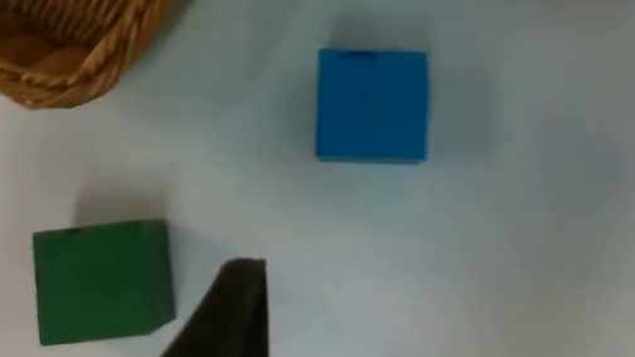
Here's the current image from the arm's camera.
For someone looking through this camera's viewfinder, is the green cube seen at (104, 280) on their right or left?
left
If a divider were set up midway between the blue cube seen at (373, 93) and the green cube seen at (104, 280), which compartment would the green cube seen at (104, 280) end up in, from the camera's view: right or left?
left
